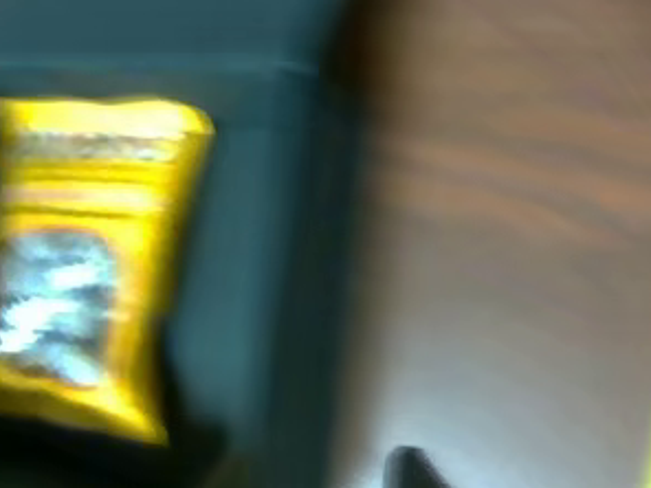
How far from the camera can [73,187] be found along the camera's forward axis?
33.1cm

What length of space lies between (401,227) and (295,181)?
7.4 cm

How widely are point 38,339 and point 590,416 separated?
0.794 feet

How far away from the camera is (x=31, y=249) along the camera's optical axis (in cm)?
33.6

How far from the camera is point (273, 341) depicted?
0.237 meters

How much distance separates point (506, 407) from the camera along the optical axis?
27.9cm

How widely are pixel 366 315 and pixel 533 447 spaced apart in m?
0.084

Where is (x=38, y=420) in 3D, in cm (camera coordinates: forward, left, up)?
(34.0, 13.8, -8.5)

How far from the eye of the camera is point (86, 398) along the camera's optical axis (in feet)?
1.053

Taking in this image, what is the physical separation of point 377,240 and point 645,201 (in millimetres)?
105

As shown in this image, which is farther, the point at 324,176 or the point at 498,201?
the point at 498,201

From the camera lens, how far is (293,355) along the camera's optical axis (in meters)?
0.253

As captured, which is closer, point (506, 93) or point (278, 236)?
point (278, 236)

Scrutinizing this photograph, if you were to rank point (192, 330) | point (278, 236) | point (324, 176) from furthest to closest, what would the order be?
point (192, 330)
point (324, 176)
point (278, 236)

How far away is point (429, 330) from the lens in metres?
0.293

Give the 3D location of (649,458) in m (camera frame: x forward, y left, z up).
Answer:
(0.259, -0.117, -0.078)

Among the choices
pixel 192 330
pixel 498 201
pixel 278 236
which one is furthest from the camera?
pixel 192 330

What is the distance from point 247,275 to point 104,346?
2.78 inches

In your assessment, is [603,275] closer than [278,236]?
No

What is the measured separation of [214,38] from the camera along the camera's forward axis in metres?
0.255

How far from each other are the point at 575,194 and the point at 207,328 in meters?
0.171

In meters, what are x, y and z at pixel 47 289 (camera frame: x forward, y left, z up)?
(0.330, 0.130, -0.021)

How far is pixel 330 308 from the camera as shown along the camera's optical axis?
0.285 metres
